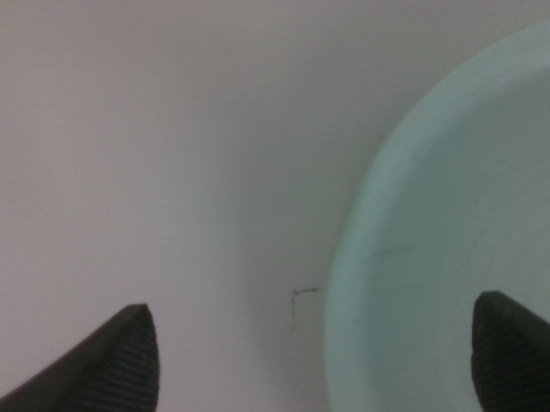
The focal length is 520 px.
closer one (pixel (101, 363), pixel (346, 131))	Pixel (101, 363)
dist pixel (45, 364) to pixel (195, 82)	4 in
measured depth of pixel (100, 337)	4 in
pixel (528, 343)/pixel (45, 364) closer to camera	Pixel (528, 343)
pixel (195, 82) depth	7 in
